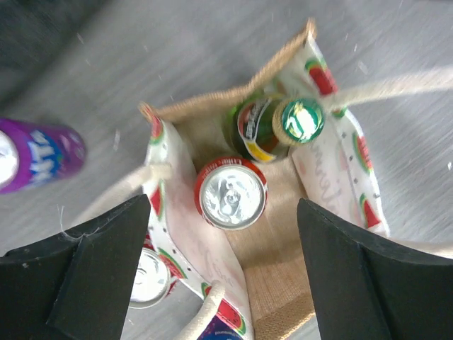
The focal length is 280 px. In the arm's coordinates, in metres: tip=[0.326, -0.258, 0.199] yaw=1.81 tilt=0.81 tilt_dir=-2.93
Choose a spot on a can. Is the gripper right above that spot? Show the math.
Can: at (230, 185)
Where the gripper would land: (219, 185)
Gap right in the picture ≈ 0.009 m
Gap up in the picture ≈ 0.000 m
Picture right, in the arm's axes = (cos(yaw), sin(yaw)) = (cos(1.81), sin(1.81)) = (-0.237, 0.972)
Picture up, in the arm's axes = (-sin(yaw), cos(yaw)) = (-0.972, -0.237)
Move = gap right × picture right + gap up × picture up = 0.009 × (-0.237, 0.972) + 0.000 × (-0.972, -0.237) = (-0.002, 0.009) m
Goal = tip + move = (0.326, -0.258) + (-0.002, 0.009) = (0.324, -0.249) m
Distance to move = √((-0.002)² + 0.009²) = 0.009 m
Lined up (within 0.02 m)? 0.009 < 0.02, so yes
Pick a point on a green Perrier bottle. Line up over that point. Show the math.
Green Perrier bottle: at (253, 130)
Where the gripper would land: (219, 185)
Gap right in the picture ≈ 0.025 m
Gap up in the picture ≈ 0.043 m
Picture right, in the arm's axes = (cos(yaw), sin(yaw)) = (cos(1.81), sin(1.81)) = (-0.237, 0.972)
Picture up, in the arm's axes = (-sin(yaw), cos(yaw)) = (-0.972, -0.237)
Move = gap right × picture right + gap up × picture up = 0.025 × (-0.237, 0.972) + 0.043 × (-0.972, -0.237) = (-0.048, 0.014) m
Goal = tip + move = (0.326, -0.258) + (-0.048, 0.014) = (0.278, -0.244) m
Distance to move = √((-0.048)² + 0.014²) = 0.050 m
Lined up before the move (within 0.02 m)? 0.050 ≥ 0.02, so no
